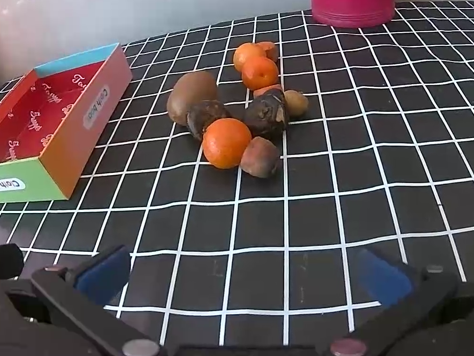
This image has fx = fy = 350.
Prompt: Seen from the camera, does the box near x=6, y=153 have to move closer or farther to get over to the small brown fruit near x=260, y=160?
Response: closer

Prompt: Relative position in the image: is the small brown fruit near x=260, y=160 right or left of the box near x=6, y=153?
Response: right

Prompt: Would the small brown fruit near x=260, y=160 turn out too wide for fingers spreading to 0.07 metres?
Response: No

